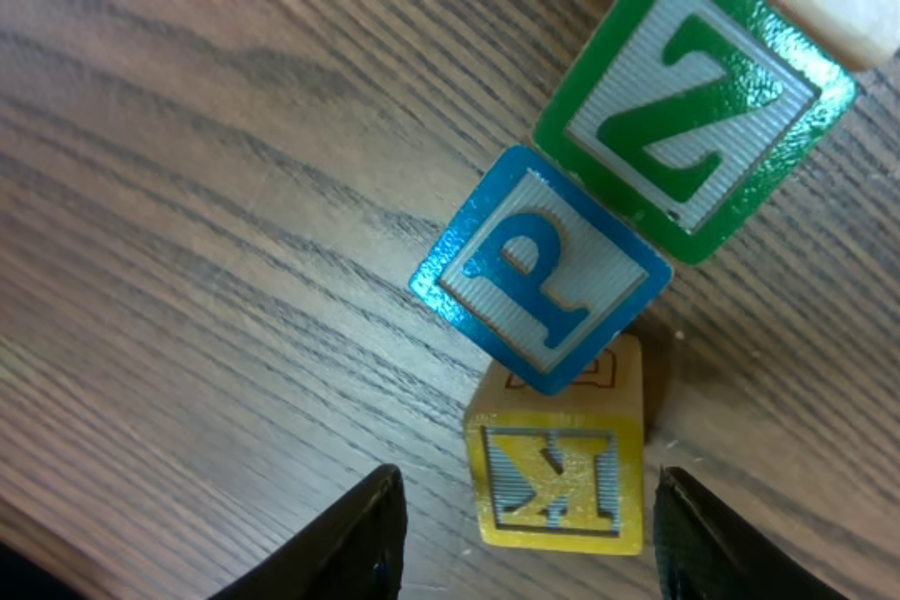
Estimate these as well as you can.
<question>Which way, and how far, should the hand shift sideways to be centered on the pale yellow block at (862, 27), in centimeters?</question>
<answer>About 3.9 cm to the right, I think.</answer>
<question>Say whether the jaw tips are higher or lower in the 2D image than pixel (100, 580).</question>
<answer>In the 2D image, the jaw tips appear higher than pixel (100, 580).</answer>
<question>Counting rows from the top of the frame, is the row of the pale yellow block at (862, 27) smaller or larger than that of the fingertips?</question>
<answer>The row number is smaller for the pale yellow block at (862, 27).</answer>
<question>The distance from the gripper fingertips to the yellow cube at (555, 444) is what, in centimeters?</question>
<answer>My estimate: 1.3 cm.</answer>
